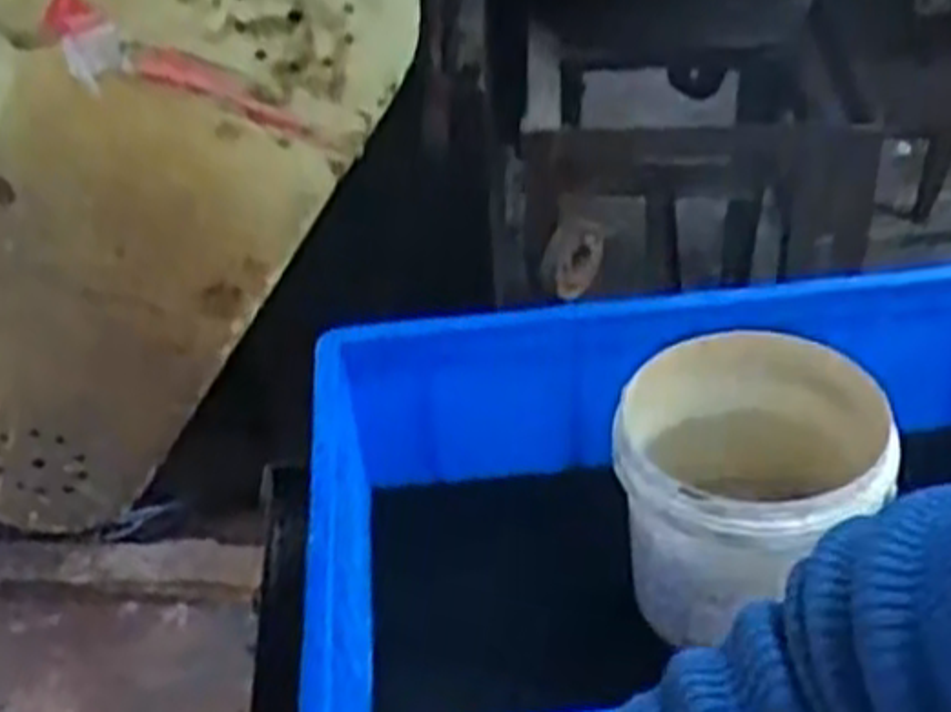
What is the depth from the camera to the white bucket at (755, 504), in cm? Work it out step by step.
Edge pixels: (721, 331), (719, 642)
Actual span parallel to the image plane ≈ 19.2 cm
Apparent span = √((721 − 719)² + (642 − 331)²) = 311 px
Focal length ≈ 1260 px
Distance from the camera = focal length × actual span ÷ apparent span = 1260 × 19.2 ÷ 311 = 77.8 cm
